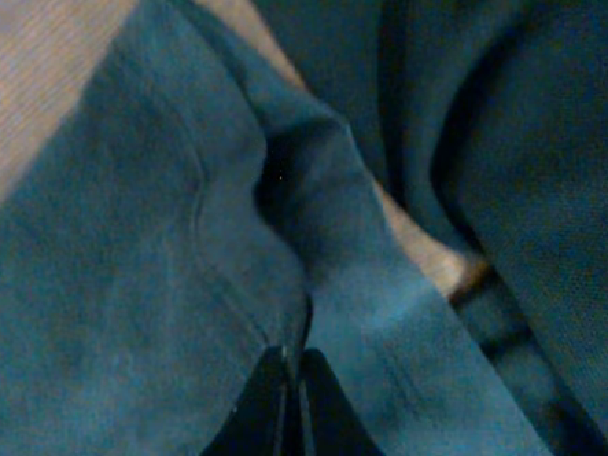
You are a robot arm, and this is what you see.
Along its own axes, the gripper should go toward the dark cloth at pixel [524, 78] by 6 cm right and 6 cm up.
